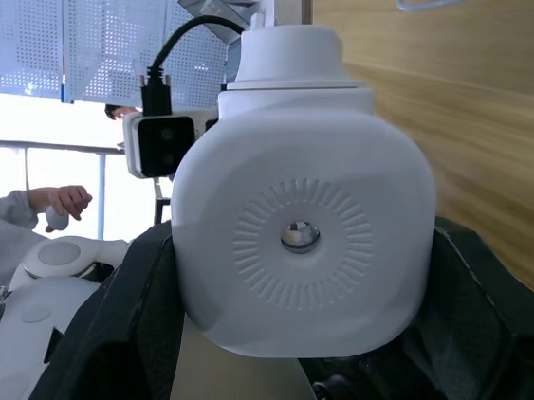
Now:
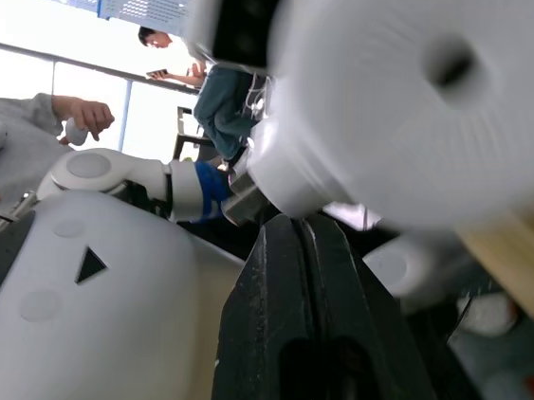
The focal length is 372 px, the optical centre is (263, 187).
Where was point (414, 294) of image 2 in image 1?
hidden
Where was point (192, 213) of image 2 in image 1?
hidden
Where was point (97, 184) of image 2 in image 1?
[68, 269]
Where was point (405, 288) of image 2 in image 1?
hidden
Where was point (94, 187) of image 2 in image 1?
[65, 272]
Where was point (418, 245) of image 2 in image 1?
hidden
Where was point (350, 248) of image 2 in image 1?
on the gripper
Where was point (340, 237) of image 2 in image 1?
on the gripper
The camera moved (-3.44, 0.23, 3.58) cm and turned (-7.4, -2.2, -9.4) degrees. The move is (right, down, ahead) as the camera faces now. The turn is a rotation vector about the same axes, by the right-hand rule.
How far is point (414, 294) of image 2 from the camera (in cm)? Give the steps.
Same point in image 1: hidden, so can't triangulate
Depth by eye ≈ 49.2 cm
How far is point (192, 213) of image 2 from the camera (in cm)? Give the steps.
Same point in image 1: hidden, so can't triangulate
Depth by eye ≈ 38.9 cm
